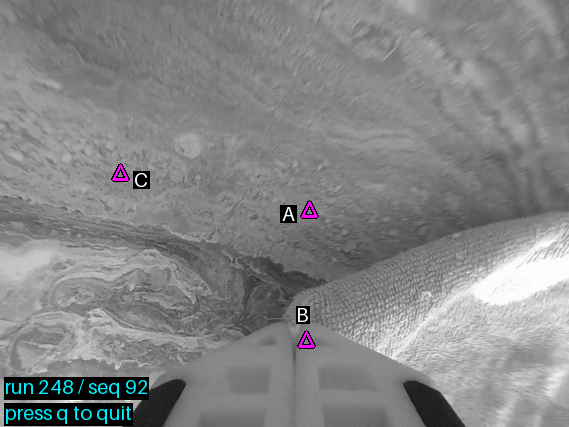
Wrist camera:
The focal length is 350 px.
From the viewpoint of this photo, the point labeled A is 154 mm away.
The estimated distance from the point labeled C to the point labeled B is 100 mm.
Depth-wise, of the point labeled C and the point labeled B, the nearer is the point labeled B.
